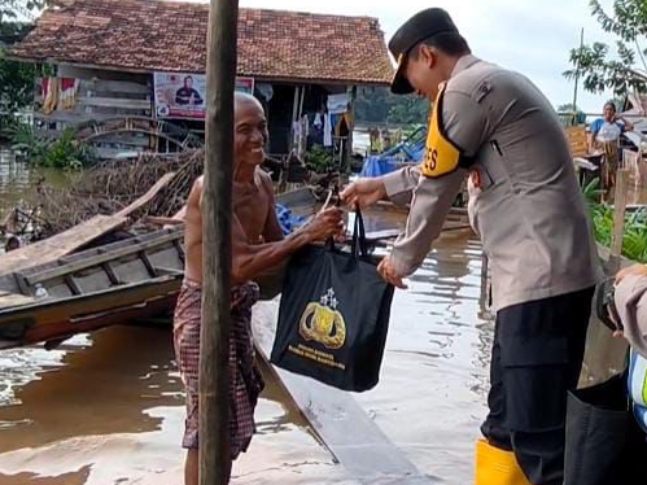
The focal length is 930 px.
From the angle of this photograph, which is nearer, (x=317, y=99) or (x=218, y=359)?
(x=218, y=359)

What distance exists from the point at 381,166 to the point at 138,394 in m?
12.8

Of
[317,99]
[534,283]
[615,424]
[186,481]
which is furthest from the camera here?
[317,99]

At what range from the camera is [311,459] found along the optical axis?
5.05 metres

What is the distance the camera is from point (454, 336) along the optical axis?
8.52 meters

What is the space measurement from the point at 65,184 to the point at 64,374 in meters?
15.7

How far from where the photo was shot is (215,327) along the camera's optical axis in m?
2.03

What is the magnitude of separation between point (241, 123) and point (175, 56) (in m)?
21.6

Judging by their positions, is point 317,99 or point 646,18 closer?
point 646,18

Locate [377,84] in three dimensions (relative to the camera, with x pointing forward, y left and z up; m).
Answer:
(24.15, -1.45, 4.12)

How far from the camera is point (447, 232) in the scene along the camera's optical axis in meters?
15.8

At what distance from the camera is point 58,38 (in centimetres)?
2542

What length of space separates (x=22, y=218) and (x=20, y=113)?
83.0ft

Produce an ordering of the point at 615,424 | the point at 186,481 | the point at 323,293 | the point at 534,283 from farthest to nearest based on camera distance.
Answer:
the point at 186,481 > the point at 323,293 > the point at 534,283 > the point at 615,424

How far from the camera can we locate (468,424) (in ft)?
19.0

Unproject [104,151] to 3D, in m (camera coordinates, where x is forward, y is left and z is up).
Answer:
(25.72, 5.72, 2.45)

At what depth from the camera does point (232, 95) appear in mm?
1912

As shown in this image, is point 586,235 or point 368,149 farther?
point 368,149

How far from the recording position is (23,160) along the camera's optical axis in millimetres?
27451

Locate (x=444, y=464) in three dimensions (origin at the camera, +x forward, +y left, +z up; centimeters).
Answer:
(497, -65, -119)

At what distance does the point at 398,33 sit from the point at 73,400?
3.97 metres

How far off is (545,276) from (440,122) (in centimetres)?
63

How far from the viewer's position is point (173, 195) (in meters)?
12.4
